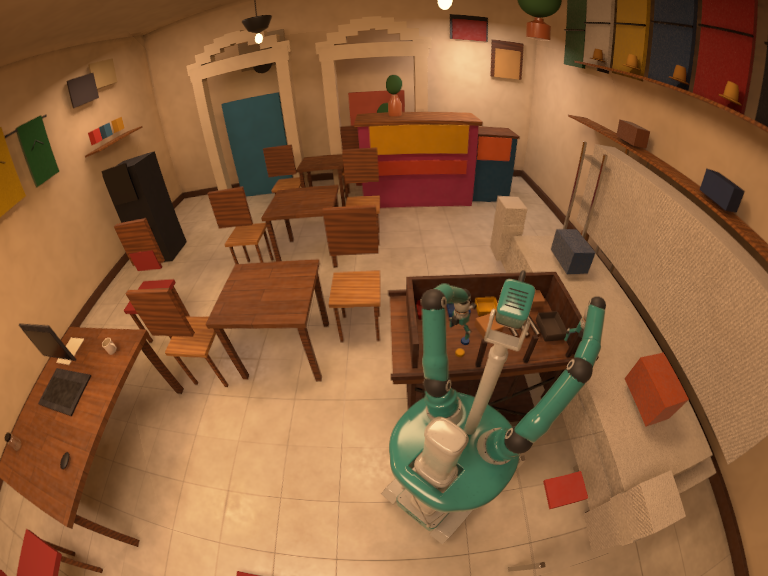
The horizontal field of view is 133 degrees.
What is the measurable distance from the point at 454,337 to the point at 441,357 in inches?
24.35

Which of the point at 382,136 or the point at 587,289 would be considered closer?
the point at 587,289

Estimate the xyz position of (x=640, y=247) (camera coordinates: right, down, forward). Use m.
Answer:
(2.017, -0.319, 2.043)

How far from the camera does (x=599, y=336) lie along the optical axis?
94.9 centimetres

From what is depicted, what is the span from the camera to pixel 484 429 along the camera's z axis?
49.57 inches

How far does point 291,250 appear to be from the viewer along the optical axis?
13.175ft

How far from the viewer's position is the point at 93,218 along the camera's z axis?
3373mm

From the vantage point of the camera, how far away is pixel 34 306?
2.328 metres

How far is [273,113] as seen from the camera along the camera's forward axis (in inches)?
177.42

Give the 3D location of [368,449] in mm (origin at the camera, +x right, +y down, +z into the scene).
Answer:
(-108, 1123, 2113)

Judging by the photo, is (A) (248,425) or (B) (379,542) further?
(A) (248,425)

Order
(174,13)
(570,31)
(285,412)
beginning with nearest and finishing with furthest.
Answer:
(285,412) → (570,31) → (174,13)

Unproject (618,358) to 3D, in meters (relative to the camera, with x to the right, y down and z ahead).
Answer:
(1.618, 0.487, 1.849)

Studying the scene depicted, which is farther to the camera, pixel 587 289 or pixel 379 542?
pixel 587 289

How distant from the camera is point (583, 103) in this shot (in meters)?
3.278

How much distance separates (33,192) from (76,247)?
104.0 cm

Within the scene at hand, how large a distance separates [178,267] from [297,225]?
1791 millimetres

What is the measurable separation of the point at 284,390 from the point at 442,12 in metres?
5.536

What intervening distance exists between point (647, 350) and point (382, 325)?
226.4 centimetres

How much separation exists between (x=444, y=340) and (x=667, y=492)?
4.371ft

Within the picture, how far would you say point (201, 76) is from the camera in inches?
146.81

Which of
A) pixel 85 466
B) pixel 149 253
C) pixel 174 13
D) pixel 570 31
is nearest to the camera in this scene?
pixel 85 466

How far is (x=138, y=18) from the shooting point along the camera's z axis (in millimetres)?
2529
